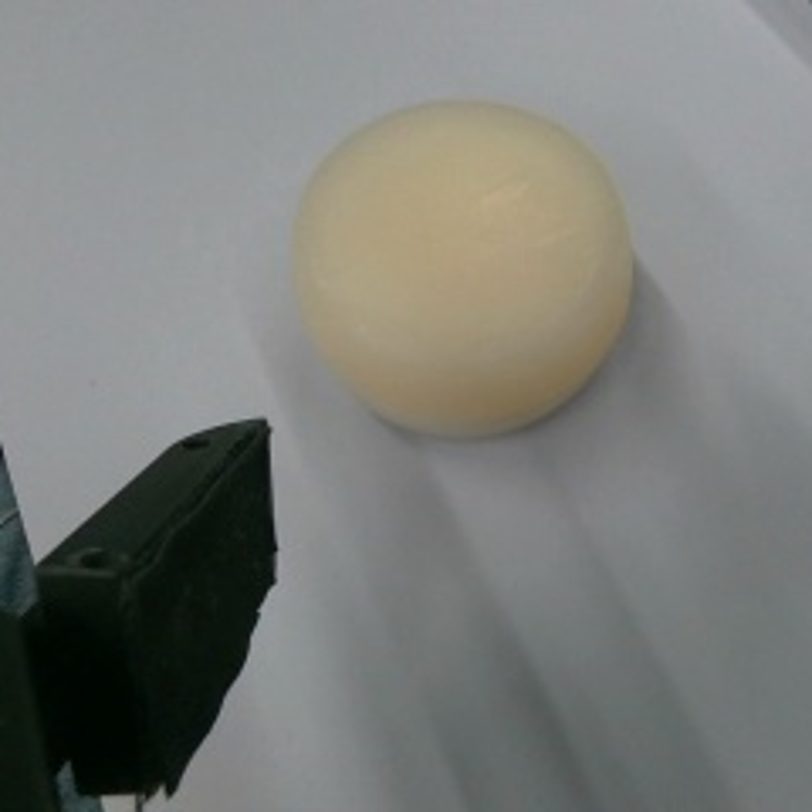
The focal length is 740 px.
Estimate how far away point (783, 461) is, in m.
0.151
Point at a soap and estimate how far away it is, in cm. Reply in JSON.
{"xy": [458, 228], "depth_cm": 12.9}
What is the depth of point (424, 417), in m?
0.138
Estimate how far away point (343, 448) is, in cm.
15.5
